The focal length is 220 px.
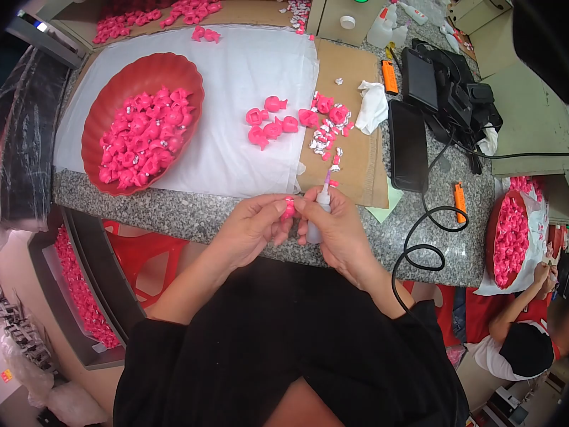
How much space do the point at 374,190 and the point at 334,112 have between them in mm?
136

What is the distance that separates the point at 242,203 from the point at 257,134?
108mm

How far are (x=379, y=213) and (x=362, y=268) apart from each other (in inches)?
4.76

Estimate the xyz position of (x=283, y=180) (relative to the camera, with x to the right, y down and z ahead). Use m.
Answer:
(-0.001, -0.046, 0.303)

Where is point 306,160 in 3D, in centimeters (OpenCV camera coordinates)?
(3.3, -7.7, 31.3)

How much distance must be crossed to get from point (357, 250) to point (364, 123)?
0.205 m

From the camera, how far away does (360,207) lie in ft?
1.086

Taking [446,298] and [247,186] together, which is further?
[446,298]

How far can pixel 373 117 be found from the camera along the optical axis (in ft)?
1.008

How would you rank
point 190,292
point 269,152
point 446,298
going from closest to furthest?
point 190,292, point 269,152, point 446,298

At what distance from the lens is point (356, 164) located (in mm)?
321

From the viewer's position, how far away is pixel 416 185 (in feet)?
1.076

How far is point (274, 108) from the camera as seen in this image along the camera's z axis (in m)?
0.294

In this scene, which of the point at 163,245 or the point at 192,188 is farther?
the point at 163,245

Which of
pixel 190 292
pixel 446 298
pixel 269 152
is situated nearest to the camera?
pixel 190 292

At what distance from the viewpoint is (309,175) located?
0.316m

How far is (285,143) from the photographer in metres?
0.305

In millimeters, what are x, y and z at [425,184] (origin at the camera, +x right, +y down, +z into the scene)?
(246, -55, 323)

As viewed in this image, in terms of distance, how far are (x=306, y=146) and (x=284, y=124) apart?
0.046m

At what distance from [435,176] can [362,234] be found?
0.756 feet

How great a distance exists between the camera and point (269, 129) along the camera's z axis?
27.6 centimetres

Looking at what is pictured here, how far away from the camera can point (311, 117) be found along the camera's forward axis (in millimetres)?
284
